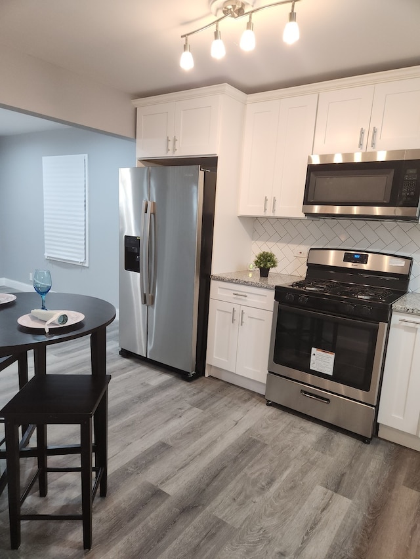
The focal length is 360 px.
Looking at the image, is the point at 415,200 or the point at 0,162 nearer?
the point at 415,200

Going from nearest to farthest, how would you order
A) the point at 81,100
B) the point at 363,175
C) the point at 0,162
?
the point at 363,175 < the point at 81,100 < the point at 0,162

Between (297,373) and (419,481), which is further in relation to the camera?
(297,373)

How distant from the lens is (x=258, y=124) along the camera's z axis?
9.80ft

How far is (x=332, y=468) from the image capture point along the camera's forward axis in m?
2.09

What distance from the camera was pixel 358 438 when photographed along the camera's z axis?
7.88 ft

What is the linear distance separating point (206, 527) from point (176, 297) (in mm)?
1736

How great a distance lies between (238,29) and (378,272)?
6.17ft

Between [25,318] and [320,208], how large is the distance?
207 centimetres

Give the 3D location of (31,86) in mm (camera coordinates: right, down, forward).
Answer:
(-1293, -1401, 2621)

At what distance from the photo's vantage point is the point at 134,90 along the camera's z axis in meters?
3.19

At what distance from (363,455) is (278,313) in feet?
3.40

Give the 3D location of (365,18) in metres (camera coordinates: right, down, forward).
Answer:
(0.80, -1.35, 1.86)

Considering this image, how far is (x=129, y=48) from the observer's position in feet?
7.73

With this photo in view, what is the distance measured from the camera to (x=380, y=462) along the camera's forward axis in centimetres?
217

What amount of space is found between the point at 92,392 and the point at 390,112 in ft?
8.15

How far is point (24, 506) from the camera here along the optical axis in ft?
5.55

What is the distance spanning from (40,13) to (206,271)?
6.47 ft

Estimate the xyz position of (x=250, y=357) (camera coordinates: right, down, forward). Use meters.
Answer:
(0.33, 0.63, 2.91)

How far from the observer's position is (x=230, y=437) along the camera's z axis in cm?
234

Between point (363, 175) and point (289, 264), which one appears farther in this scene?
point (289, 264)

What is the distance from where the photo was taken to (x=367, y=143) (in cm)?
251

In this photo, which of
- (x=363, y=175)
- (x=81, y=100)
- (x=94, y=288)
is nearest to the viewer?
(x=363, y=175)
